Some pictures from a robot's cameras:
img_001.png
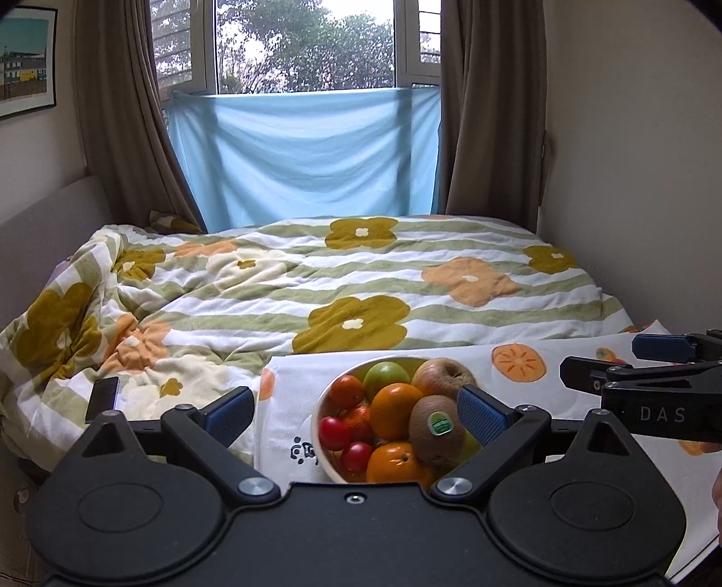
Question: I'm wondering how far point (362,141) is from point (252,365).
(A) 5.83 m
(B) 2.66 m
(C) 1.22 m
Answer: (C) 1.22 m

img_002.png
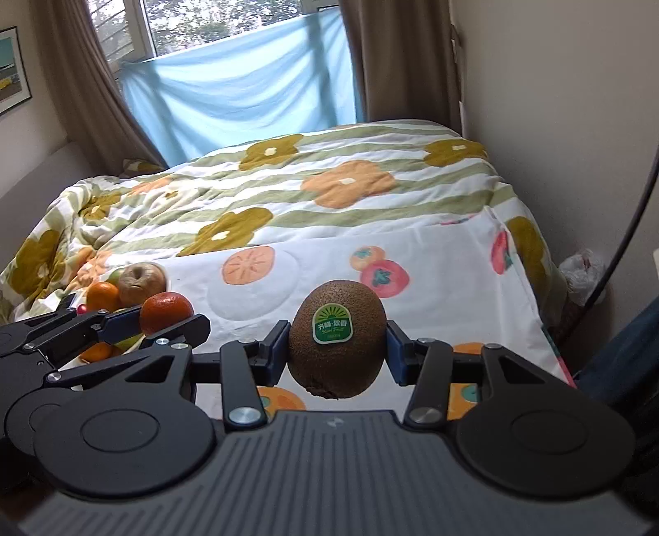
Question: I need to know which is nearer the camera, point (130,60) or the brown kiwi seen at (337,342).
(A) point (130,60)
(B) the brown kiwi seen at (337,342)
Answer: (B) the brown kiwi seen at (337,342)

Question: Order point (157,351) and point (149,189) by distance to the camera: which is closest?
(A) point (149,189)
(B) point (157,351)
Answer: (B) point (157,351)

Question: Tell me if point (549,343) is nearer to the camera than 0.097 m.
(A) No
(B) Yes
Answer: (A) No

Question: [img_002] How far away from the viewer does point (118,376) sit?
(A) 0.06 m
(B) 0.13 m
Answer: (A) 0.06 m

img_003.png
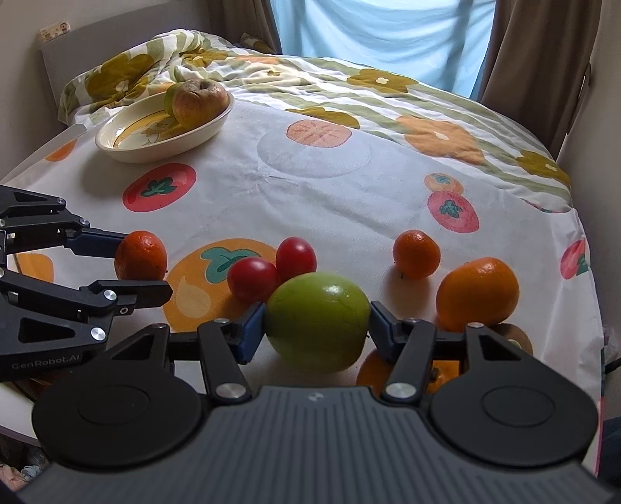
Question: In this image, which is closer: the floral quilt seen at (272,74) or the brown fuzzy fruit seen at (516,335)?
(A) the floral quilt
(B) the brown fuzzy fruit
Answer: (B) the brown fuzzy fruit

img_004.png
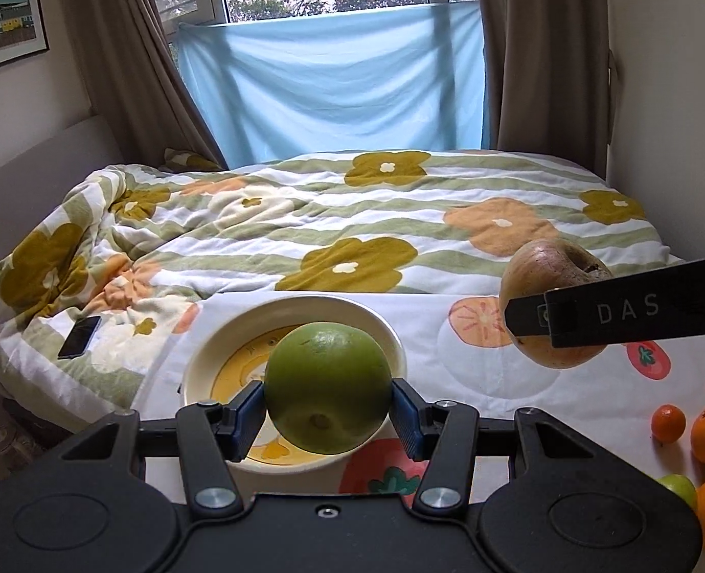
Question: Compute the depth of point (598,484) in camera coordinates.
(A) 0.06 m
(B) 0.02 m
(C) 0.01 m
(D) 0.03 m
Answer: (A) 0.06 m

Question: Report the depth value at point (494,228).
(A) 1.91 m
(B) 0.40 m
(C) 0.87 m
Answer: (C) 0.87 m

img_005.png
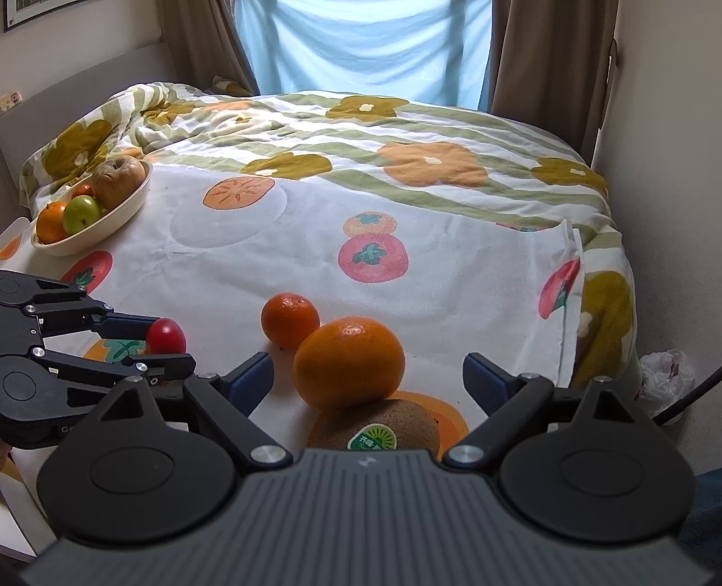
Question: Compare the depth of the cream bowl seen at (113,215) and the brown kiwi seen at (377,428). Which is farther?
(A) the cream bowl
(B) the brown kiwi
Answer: (A) the cream bowl

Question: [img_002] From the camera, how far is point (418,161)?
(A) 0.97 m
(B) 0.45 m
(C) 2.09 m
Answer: (A) 0.97 m

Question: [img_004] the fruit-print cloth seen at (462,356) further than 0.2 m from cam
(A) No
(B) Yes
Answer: (B) Yes

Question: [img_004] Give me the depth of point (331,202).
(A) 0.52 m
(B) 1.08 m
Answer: (B) 1.08 m

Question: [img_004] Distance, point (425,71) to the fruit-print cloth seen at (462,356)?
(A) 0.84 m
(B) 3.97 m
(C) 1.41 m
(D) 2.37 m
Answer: (C) 1.41 m

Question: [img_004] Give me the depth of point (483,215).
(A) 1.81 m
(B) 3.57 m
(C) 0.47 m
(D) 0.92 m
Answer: (D) 0.92 m

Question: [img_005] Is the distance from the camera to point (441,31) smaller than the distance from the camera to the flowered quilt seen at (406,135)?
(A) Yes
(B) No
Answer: (B) No

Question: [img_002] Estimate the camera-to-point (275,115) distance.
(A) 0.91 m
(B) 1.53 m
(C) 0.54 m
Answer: (B) 1.53 m

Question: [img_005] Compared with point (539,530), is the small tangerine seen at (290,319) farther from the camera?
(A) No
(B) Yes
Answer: (B) Yes

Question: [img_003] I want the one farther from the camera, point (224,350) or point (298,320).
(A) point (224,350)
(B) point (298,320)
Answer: (B) point (298,320)

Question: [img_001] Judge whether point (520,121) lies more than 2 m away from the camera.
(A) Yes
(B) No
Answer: (B) No

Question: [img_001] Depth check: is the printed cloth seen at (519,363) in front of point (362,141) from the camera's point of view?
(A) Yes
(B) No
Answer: (A) Yes

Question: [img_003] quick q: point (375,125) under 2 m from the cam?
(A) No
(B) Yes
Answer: (B) Yes

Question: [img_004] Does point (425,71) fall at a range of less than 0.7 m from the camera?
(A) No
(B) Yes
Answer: (A) No

